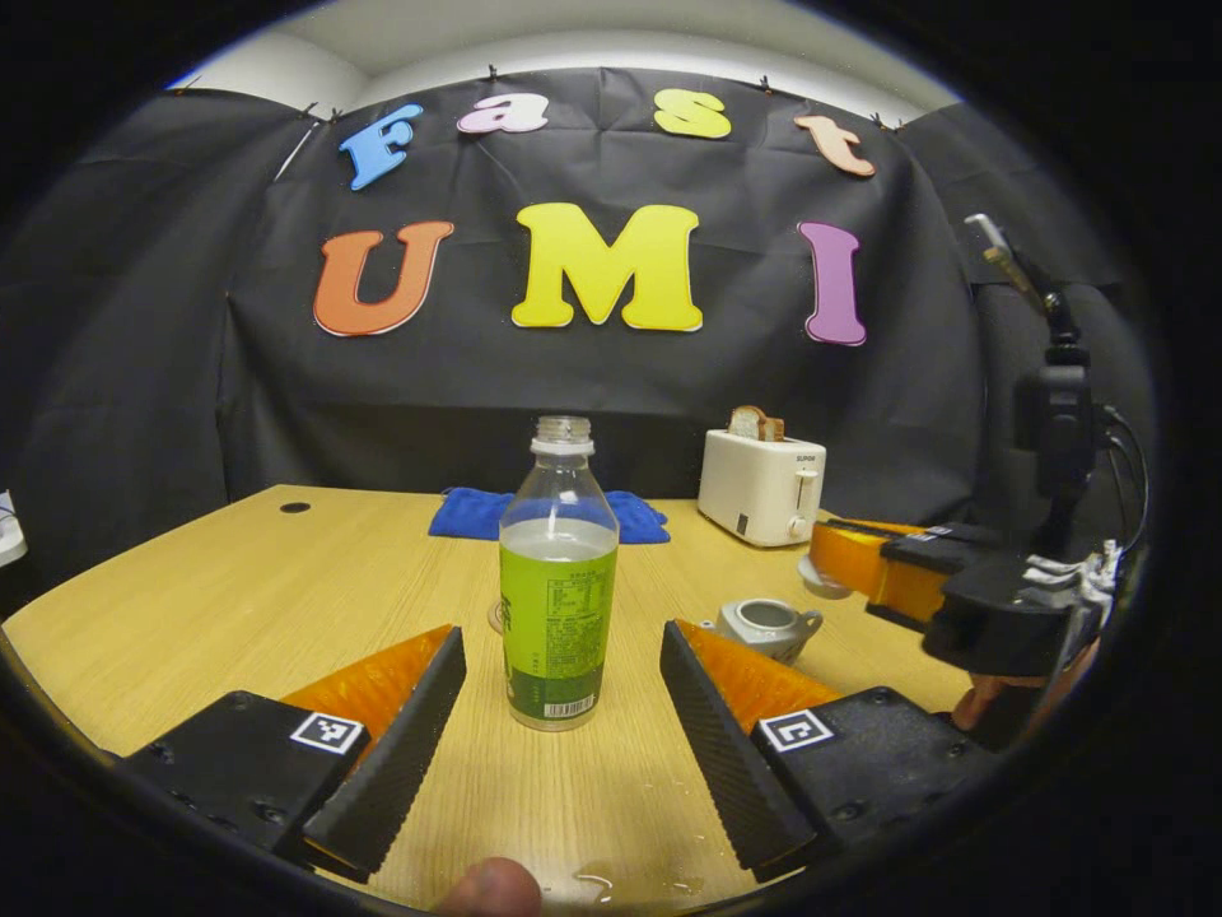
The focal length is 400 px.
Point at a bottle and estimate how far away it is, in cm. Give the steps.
Location: (558, 524)
Edge pixels: (500, 573), (614, 573)
Apparent span = 614 - 500 = 114 px
True span ≈ 5.2 cm
Distance = focal length * true span / apparent span = 400 * 5.2 / 114 = 18.2 cm
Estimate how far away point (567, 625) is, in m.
0.174
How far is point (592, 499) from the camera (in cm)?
18.1
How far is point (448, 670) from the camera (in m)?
0.116
